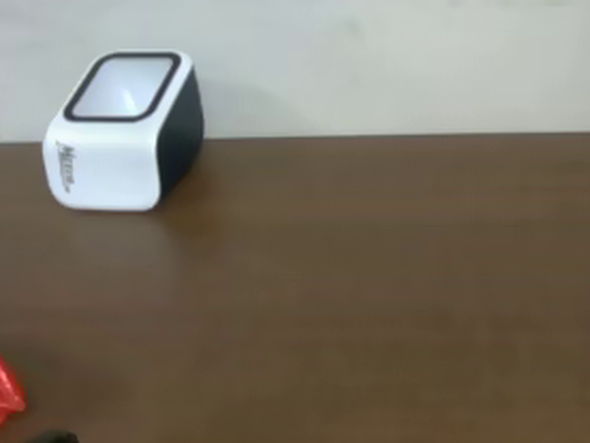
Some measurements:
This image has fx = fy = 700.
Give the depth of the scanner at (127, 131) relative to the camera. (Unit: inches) about 21.0 inches
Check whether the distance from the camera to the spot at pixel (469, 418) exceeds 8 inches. yep
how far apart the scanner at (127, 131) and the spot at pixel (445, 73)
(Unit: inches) about 10.5 inches
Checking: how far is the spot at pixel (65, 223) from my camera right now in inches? about 21.6 inches
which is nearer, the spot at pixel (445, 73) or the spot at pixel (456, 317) the spot at pixel (456, 317)
